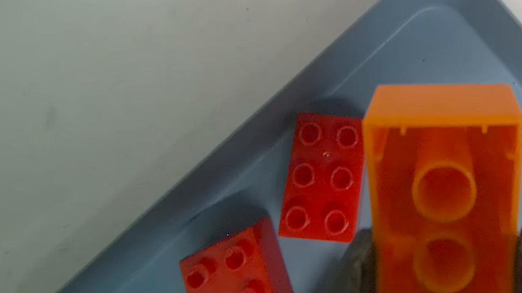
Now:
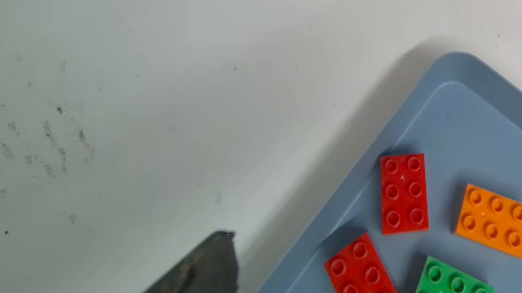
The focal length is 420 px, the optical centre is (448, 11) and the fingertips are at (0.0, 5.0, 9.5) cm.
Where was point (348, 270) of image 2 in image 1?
[211, 285]
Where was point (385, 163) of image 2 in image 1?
[302, 127]
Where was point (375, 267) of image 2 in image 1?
[254, 288]
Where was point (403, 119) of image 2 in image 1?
[348, 53]
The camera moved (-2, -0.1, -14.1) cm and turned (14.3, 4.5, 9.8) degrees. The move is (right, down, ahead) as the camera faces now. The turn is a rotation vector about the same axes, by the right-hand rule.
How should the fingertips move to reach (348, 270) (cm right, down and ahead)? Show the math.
Same point in image 1: (211, 285)
Lens distortion: small
Without the rotation = (211, 285) rotated by (-14.3, -4.5, -9.8) degrees = (173, 548)
Disparity in y = 548 - 270 = 278 px
Pixels from centre = 548 - 11 = 537 px
Depth = (focal length * move down - pixels from centre * move ahead) / disparity = (420 * (-0.1) - 537 * (-14.1)) / 278 = (-42 - (-7571.7)) / 278 = 7529.7 / 278 = 27.1 cm
Right of the camera: about -6.5 cm
Down from the camera: about 15.7 cm
From the fingertips = (right, down, depth) - fingertips = (-6.5, 15.7, 27.1) - (0.0, 5.0, 9.5) = (-6.5, 10.7, 17.6) cm
Would the fingertips close on that exact spot? no
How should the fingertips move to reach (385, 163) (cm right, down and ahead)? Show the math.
Same point in image 1: (302, 127)
Lens distortion: small
Without the rotation = (302, 127) rotated by (-14.3, -4.5, -9.8) degrees = (279, 288)
Disparity in y = 288 - 163 = 125 px
Pixels from centre = 288 - 11 = 277 px
Depth = (focal length * move down - pixels from centre * move ahead) / disparity = (420 * (-0.1) - 277 * (-14.1)) / 125 = (-42 - (-3905.7)) / 125 = 3863.7 / 125 = 30.9 cm
Right of the camera: about -4.6 cm
Down from the camera: about 10.6 cm
From the fingertips = (right, down, depth) - fingertips = (-4.6, 10.6, 30.9) - (0.0, 5.0, 9.5) = (-4.6, 5.6, 21.4) cm
Would the fingertips close on that exact spot? no
